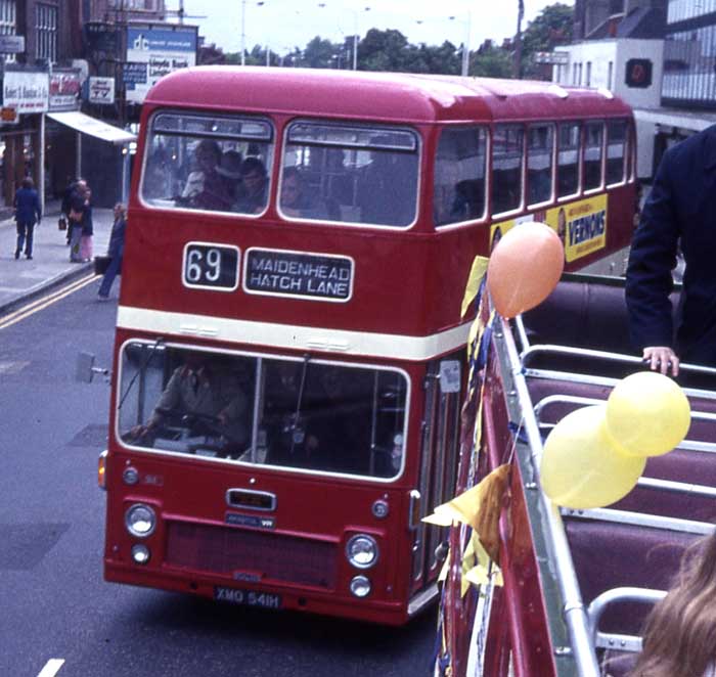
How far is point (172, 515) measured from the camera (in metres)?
9.62

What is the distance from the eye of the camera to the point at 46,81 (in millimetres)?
44344

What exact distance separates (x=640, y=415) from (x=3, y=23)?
42.5 meters

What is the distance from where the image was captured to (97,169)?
50.2 meters

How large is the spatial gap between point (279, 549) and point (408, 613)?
96 cm

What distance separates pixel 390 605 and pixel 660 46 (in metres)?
54.1

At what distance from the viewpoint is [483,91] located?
10.9 meters

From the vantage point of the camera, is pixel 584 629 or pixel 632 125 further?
pixel 632 125

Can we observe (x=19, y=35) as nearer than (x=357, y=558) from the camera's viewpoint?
No

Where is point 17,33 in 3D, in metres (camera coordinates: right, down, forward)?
(-10.54, -9.46, 43.88)

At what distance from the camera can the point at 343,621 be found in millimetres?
10539

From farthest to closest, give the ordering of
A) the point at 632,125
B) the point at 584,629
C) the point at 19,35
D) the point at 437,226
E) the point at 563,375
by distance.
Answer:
1. the point at 19,35
2. the point at 632,125
3. the point at 437,226
4. the point at 563,375
5. the point at 584,629

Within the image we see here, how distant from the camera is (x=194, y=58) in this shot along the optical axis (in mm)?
52281

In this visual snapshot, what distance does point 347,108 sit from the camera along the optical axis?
927 cm

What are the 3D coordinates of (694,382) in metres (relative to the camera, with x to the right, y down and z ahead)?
(1.24, 0.16, 5.22)

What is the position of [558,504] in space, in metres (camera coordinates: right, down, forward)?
(0.40, 0.33, 2.79)

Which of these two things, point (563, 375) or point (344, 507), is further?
point (344, 507)

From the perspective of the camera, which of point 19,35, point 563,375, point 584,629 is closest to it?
point 584,629

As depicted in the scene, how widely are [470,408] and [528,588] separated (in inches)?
202

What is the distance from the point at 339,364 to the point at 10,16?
122 feet

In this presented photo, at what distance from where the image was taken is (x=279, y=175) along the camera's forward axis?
9.36m

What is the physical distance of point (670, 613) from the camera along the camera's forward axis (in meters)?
2.30

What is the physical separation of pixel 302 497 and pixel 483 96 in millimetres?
3416
